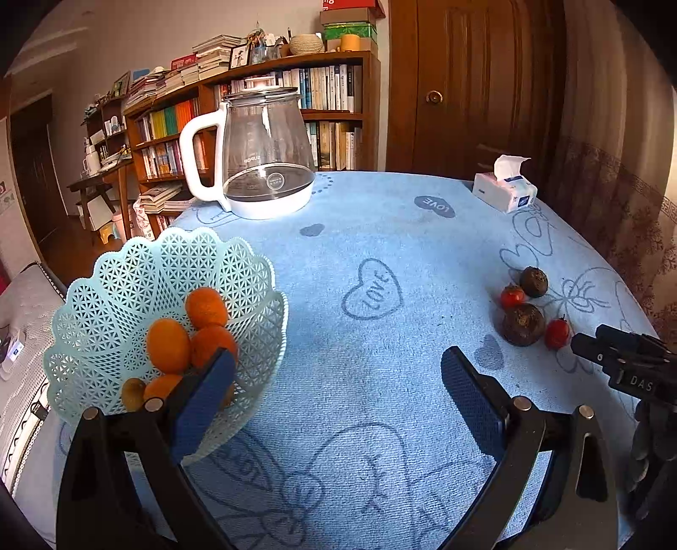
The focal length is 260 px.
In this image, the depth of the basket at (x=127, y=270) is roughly 19.7 centimetres.
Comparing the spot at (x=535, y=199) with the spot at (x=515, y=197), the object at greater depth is the spot at (x=535, y=199).
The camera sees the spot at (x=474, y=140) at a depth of 93.8 centimetres.
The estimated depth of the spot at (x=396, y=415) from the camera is 15.7 centimetres.
